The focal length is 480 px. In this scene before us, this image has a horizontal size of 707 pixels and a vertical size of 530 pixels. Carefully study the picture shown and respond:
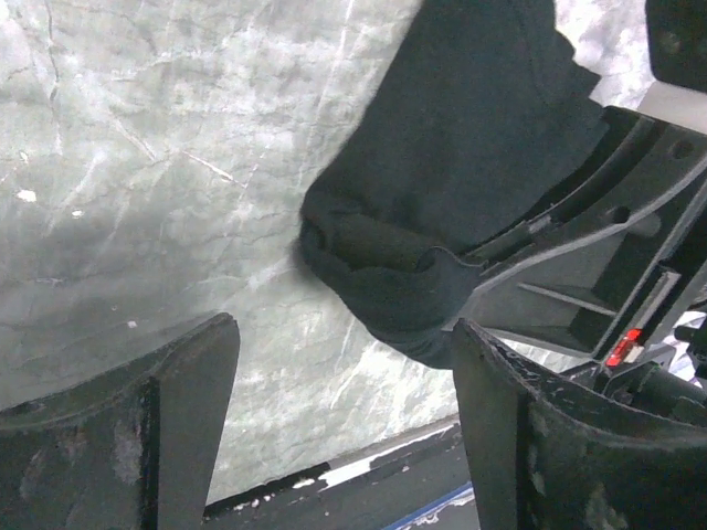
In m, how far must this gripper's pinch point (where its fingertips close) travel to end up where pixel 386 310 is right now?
0.03

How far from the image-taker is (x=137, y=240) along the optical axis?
13.2 cm

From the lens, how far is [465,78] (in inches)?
7.12

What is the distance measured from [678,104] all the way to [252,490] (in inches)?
9.89

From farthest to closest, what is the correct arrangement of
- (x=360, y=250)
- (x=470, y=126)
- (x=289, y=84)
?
1. (x=470, y=126)
2. (x=360, y=250)
3. (x=289, y=84)

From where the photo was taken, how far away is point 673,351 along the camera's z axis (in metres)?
0.52

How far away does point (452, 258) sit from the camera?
17.2 centimetres

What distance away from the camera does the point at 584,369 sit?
0.40 m

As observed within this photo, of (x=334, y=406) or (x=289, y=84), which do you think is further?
(x=334, y=406)

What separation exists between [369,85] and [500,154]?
0.07 metres

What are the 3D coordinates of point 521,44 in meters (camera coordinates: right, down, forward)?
(0.066, -0.087, 0.186)

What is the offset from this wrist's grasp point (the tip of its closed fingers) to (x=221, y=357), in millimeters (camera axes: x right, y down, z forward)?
(-33, 7, -19)

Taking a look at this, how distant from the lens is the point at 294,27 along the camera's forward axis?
139 millimetres

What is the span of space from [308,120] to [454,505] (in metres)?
0.27

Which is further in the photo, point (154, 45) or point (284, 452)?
point (284, 452)

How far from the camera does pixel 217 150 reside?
0.14m

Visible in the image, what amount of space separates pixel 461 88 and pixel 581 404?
0.14 m

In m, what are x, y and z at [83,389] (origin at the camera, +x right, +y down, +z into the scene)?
(-0.050, 0.023, 0.088)

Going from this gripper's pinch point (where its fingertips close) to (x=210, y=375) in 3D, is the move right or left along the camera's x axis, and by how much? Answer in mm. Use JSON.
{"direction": "left", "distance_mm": 33}

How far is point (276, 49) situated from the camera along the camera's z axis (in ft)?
0.45

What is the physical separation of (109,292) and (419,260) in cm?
9.6

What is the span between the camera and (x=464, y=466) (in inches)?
12.23

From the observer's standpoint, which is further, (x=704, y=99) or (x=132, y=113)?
(x=704, y=99)

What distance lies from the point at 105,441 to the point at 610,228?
18.2 cm

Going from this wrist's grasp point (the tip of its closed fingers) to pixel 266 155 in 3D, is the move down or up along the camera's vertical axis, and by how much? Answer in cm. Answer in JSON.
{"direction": "up", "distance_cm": 5.2}

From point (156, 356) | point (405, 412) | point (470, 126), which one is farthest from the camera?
point (405, 412)

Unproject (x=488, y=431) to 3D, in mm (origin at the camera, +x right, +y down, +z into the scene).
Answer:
(29, 36, 102)
